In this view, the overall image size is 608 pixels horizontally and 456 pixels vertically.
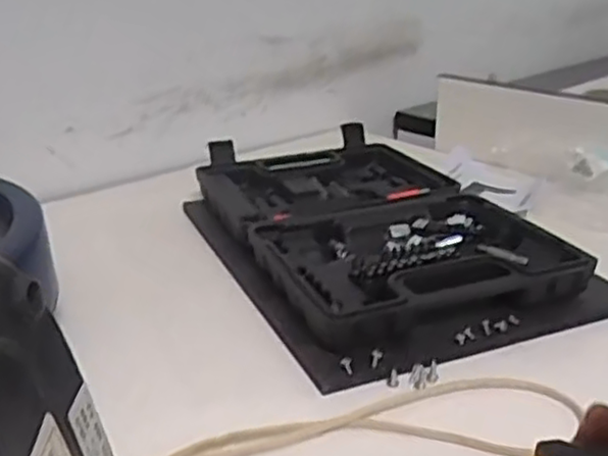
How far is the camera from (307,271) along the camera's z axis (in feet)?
1.72

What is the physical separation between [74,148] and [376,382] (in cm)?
46.8

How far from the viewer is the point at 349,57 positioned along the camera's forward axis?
1027 millimetres

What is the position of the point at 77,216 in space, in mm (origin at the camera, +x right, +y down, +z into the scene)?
(-232, -11, 745)

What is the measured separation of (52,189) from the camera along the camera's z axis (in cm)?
76.4

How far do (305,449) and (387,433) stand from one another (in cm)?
4.5

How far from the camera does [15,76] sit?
687mm

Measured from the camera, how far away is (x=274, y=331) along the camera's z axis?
19.47 inches

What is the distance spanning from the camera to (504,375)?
1.441ft

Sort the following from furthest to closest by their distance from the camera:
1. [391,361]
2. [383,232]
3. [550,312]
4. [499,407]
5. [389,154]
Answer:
[389,154] > [383,232] > [550,312] > [391,361] > [499,407]

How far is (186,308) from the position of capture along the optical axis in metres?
0.54

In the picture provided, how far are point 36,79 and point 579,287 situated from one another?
0.52 metres

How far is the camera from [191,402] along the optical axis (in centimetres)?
44.1

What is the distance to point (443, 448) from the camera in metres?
0.39

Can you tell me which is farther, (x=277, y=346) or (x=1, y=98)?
(x=1, y=98)

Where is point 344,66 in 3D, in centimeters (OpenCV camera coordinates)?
(5.8, -23.0, 104.1)

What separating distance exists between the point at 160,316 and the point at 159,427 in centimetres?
13.0

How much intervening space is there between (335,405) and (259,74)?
545 millimetres

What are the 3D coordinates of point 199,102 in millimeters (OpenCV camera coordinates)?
(-121, -145, 842)

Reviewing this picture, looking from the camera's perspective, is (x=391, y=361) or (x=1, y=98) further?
(x=1, y=98)

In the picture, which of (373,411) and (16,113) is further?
(16,113)

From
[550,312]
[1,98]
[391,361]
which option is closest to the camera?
[391,361]

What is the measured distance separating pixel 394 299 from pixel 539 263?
0.13 meters
